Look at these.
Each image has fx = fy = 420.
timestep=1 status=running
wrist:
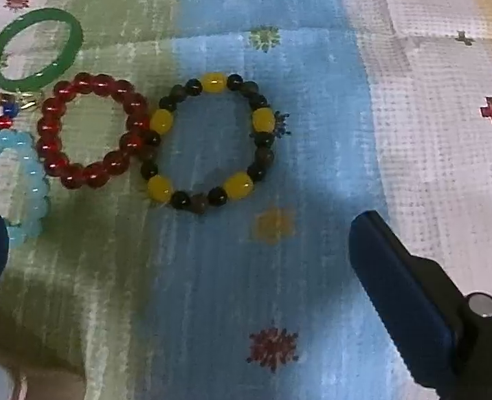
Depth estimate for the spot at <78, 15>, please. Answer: about 26.5 cm
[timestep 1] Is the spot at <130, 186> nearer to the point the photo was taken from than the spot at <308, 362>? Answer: no
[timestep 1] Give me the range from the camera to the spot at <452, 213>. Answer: about 21.0 cm
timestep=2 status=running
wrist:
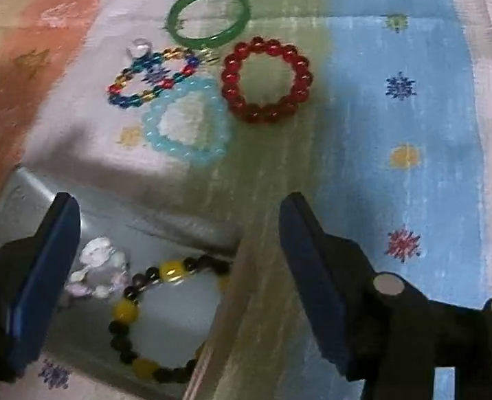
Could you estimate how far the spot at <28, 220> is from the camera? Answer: about 24.2 cm
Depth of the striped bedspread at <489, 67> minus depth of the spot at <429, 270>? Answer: about 4.2 cm
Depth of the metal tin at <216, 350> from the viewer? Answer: about 18.9 cm
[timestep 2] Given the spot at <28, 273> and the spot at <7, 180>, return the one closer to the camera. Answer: the spot at <28, 273>
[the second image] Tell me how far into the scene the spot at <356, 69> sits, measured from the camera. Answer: about 29.8 cm
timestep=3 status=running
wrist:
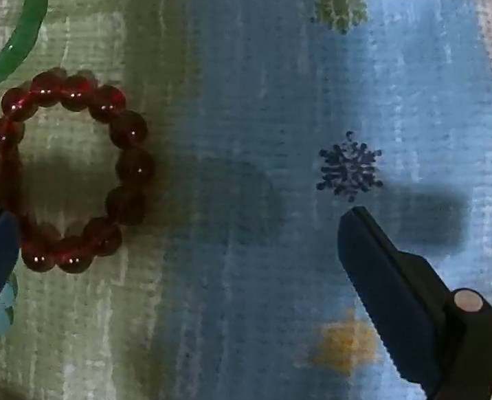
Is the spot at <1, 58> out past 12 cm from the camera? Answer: yes
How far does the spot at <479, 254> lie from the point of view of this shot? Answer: about 13.4 cm
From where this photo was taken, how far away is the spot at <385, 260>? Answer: about 9.6 cm
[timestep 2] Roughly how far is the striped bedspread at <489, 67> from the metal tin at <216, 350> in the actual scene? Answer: about 27.6 cm
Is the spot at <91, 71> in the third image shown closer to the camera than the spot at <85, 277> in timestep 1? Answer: yes
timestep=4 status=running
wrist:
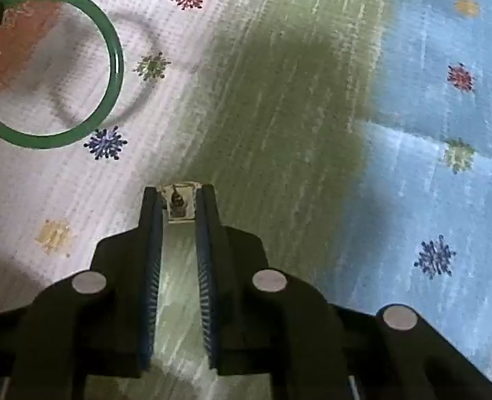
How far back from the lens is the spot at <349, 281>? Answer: about 20.8 cm
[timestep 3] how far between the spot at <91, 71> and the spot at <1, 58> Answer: about 4.6 cm
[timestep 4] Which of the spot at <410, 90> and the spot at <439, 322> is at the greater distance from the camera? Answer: the spot at <410, 90>
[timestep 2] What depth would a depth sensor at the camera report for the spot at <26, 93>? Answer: about 33.0 cm
